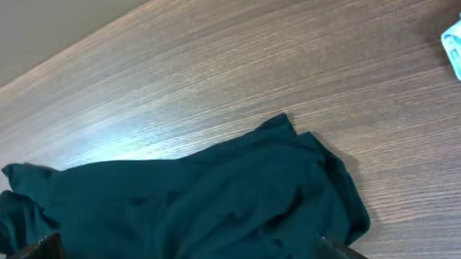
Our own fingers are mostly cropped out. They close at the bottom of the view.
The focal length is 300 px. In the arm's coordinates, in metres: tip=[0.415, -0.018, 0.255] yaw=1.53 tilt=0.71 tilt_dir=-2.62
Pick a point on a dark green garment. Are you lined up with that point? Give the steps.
Dark green garment: pixel (225, 209)
Where the gripper would land if it went straight down: (290, 206)
Gap right in the picture ≈ -0.073 m
Gap up in the picture ≈ -0.005 m
Picture right, in the arm's axes = (cos(yaw), sin(yaw)) = (cos(1.53), sin(1.53)) = (0.041, 0.999)
Picture up, in the arm's axes = (-sin(yaw), cos(yaw)) = (-0.999, 0.041)
Move = gap right * picture right + gap up * picture up = -0.073 * (0.041, 0.999) + (-0.005) * (-0.999, 0.041) = (0.002, -0.073) m
Goal = tip + move = (0.415, -0.018) + (0.002, -0.073) = (0.417, -0.091) m
Distance to move = sqrt(0.002^2 + (-0.073)^2) = 0.073 m
Lined up (within 0.02 m)? 0.073 >= 0.02, so no
